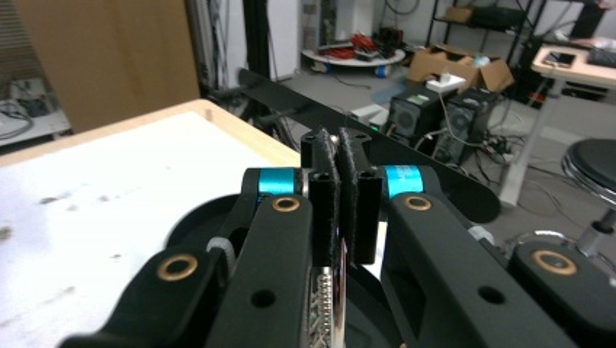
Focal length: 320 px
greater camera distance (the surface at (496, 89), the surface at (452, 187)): the surface at (496, 89)
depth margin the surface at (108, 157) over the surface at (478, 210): 35 cm
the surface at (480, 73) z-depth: 210 cm
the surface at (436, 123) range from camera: 162 cm
